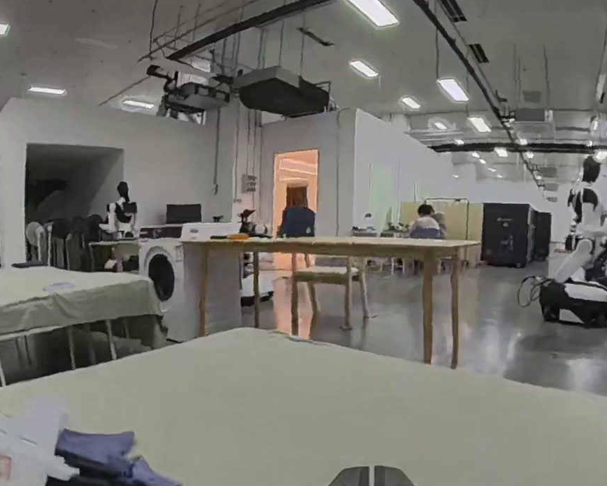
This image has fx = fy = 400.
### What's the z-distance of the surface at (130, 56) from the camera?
Roughly 8.09 metres.

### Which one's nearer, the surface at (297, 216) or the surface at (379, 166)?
Closer: the surface at (297, 216)

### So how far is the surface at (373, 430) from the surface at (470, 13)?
Close to 8.29 metres.

